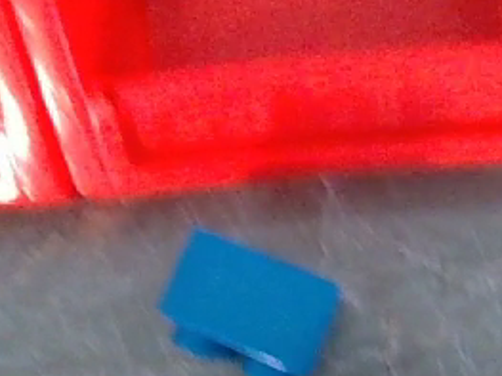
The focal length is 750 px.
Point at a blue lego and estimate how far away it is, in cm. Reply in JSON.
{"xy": [239, 304], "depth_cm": 14.7}
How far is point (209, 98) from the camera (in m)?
0.159
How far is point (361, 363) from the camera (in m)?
0.187
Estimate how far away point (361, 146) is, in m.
0.164
